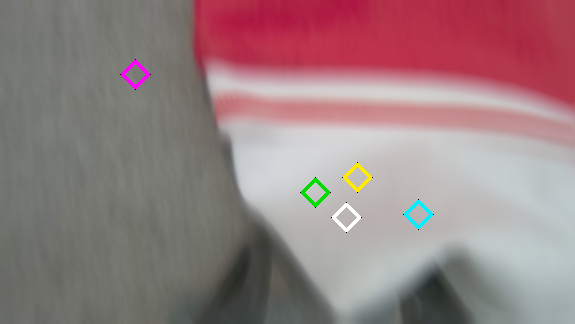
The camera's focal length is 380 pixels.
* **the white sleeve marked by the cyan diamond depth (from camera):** 82 mm
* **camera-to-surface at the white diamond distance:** 88 mm
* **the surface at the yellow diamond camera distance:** 102 mm
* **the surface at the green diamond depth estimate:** 101 mm
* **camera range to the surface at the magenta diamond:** 112 mm
